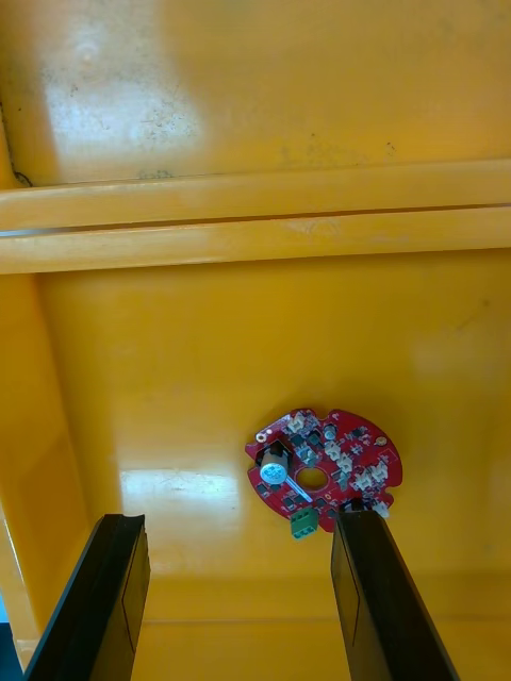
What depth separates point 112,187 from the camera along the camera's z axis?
15.6 centimetres

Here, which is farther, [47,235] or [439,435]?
[439,435]

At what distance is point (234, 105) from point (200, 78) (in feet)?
0.068

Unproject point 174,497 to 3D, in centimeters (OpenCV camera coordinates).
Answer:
(-4.7, 11.0, 27.5)

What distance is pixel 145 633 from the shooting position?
0.978 feet

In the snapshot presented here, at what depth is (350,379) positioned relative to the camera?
0.802 feet

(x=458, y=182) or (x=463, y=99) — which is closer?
(x=458, y=182)

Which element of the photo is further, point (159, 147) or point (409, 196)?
point (159, 147)

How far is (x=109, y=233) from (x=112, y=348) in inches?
3.92

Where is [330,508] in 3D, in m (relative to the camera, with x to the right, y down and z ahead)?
(0.054, 0.113, 0.264)

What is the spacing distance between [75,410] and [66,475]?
0.042 m

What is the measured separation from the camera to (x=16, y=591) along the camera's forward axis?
0.215m

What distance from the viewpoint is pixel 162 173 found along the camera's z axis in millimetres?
215

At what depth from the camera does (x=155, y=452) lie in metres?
0.265

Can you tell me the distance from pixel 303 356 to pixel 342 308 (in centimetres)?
3.5

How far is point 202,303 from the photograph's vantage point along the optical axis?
0.234m

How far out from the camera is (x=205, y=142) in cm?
20.9

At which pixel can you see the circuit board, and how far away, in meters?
(323, 468), 0.252 meters
